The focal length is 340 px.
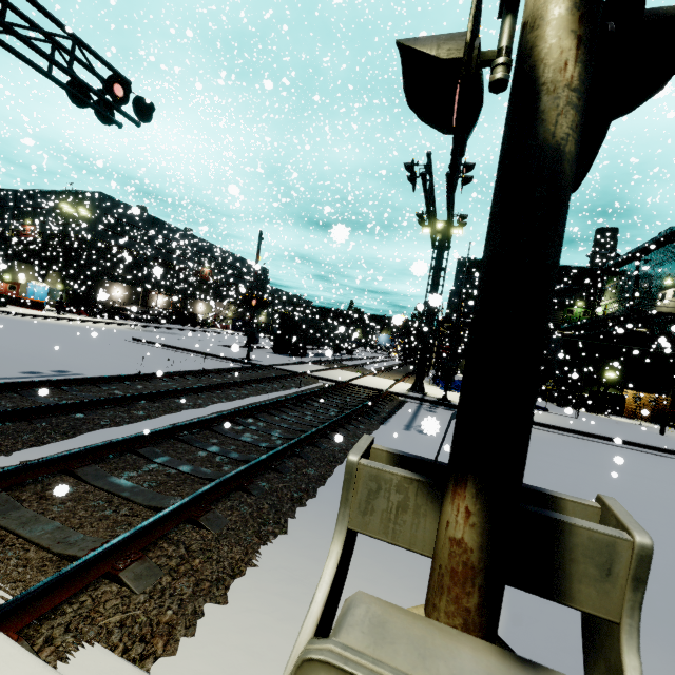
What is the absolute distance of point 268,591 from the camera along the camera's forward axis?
3.28 metres

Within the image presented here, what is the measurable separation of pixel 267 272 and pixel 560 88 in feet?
268

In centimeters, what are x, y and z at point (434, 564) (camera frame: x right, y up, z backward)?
(25, -60, -89)

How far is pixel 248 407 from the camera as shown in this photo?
8781 mm

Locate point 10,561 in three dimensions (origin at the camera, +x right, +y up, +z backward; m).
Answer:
(-2.95, -2.02, -3.04)

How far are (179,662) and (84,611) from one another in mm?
883

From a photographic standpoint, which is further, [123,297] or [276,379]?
[123,297]

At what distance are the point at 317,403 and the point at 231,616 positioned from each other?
29.6 feet

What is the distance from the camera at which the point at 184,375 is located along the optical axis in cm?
1259

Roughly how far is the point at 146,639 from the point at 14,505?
8.06 ft

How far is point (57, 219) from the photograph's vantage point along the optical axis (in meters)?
43.8

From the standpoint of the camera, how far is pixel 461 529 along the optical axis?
0.82m

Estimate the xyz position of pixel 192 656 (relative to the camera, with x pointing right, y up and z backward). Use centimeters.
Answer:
(-109, -240, -254)

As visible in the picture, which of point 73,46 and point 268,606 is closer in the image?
point 268,606

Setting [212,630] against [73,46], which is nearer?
[212,630]

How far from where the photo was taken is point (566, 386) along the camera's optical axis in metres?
23.5

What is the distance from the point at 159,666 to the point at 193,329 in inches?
1779

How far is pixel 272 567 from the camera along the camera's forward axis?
362 cm

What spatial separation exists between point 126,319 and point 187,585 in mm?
46188

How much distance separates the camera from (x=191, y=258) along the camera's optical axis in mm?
56531

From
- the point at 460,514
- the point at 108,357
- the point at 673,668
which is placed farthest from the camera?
the point at 108,357

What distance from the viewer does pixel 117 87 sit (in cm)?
938

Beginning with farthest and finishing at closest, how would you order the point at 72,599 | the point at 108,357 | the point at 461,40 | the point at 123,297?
the point at 123,297 → the point at 108,357 → the point at 72,599 → the point at 461,40
